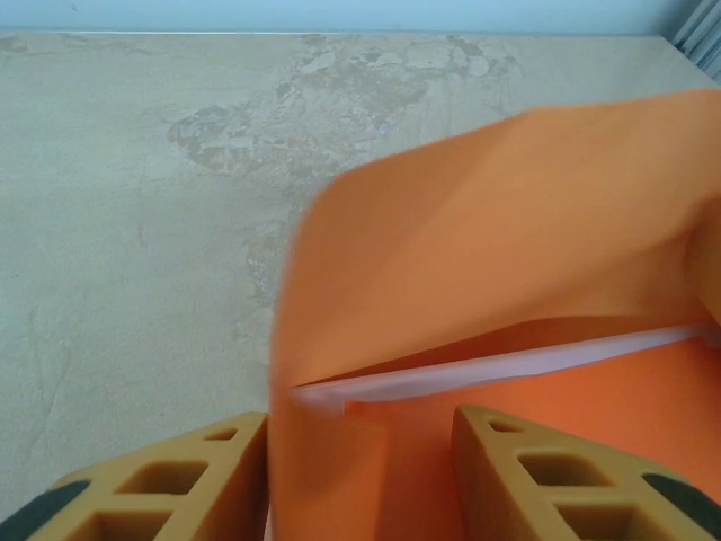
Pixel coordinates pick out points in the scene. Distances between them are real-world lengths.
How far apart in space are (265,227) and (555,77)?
0.39m

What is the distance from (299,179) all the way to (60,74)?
0.728 feet

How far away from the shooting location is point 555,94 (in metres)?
0.47

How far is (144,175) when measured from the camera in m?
0.32

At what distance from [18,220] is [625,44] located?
70.1cm

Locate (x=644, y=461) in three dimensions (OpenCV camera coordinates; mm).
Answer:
(45, 30, 67)

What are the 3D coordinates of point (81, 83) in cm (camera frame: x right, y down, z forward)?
(-22.6, -15.1, 35.7)

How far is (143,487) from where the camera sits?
0.07 m

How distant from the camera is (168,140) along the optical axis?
33.8cm

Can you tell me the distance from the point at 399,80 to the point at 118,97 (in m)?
0.26

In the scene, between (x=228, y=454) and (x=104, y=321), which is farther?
(x=104, y=321)

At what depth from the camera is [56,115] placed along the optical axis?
333 mm

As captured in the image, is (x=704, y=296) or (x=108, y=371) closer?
(x=704, y=296)

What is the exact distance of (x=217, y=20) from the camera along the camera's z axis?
1.596 feet

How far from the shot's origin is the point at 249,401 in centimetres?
23.9

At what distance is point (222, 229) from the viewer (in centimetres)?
30.0

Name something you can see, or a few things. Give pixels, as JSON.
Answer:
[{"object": "pale strip", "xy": [507, 366]}]

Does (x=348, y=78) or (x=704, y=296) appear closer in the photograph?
(x=704, y=296)
